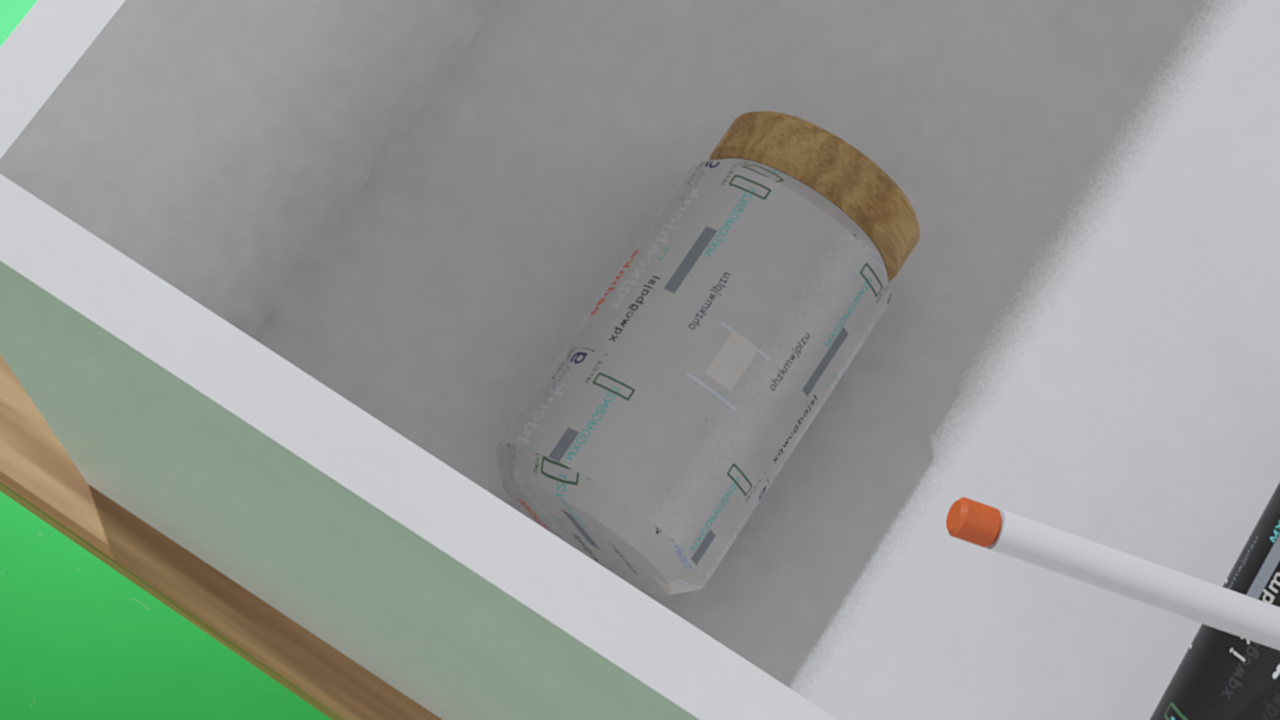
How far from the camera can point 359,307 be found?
2.155 ft

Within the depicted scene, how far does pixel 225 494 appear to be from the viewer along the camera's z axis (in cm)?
51.3

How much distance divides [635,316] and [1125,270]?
0.490ft

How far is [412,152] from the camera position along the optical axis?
67.0 cm

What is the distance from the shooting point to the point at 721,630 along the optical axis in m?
0.638

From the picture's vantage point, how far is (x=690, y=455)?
590mm

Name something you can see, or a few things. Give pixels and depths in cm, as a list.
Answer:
- jar (710, 352): 59.5 cm

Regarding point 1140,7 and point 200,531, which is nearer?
point 200,531

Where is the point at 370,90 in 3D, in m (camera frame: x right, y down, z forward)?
(-0.067, -0.067, 0.619)

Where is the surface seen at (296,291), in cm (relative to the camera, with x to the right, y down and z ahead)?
(-9.0, -1.8, 65.7)

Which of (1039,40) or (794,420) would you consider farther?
(1039,40)

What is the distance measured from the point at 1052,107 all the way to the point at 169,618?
768 mm

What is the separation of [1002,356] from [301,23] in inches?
8.69

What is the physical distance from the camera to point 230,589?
0.637 m

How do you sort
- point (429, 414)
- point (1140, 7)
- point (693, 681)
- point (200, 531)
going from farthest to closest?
point (1140, 7), point (429, 414), point (200, 531), point (693, 681)

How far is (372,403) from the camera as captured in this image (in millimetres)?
650

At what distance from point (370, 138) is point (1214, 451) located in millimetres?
236

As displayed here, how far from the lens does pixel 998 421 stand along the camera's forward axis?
658 mm
